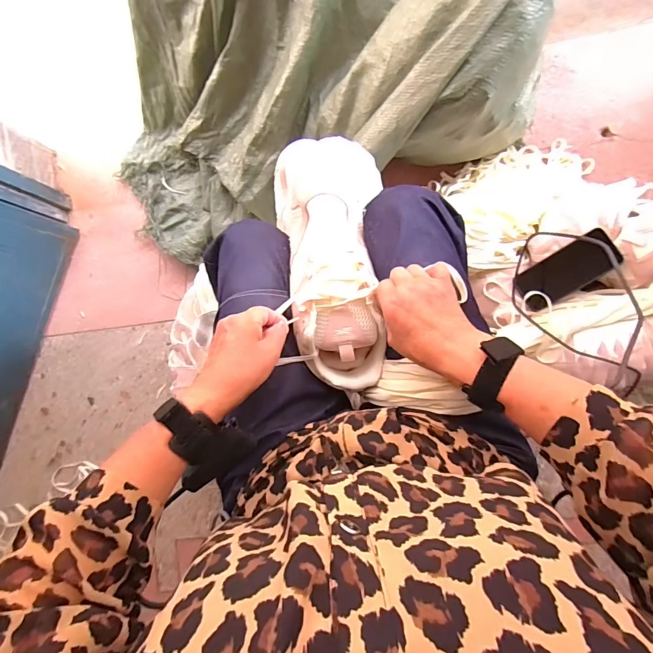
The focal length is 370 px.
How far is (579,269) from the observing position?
0.762m

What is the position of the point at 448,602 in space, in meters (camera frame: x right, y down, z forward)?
(0.053, 0.120, 0.162)

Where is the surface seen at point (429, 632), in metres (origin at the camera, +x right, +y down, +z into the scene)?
(0.042, 0.126, 0.154)

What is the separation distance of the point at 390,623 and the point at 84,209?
1177 millimetres

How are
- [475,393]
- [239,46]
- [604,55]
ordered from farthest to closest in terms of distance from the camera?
[604,55] > [239,46] > [475,393]

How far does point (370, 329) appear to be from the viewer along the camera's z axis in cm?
42.0

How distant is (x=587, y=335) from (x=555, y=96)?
0.564 meters

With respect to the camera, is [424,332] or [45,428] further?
[45,428]

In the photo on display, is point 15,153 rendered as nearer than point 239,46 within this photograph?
No

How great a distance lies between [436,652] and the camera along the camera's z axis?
0.485 ft

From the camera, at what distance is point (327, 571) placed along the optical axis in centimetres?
18.0

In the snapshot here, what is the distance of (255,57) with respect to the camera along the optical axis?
0.706 meters

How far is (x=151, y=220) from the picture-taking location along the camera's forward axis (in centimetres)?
94.0

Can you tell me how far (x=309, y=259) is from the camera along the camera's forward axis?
0.415 metres

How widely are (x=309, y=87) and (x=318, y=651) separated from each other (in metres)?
0.833

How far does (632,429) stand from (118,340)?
3.336ft

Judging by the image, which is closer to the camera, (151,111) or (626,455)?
(626,455)

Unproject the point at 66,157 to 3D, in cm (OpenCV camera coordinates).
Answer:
(-71.9, -46.8, 103.6)

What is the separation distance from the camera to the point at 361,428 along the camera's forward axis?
1.089 ft

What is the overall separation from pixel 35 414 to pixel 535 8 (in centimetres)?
134.4

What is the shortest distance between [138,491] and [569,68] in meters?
1.149

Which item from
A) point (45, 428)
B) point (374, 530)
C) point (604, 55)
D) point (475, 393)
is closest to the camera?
point (374, 530)

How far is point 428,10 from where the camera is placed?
0.562 m
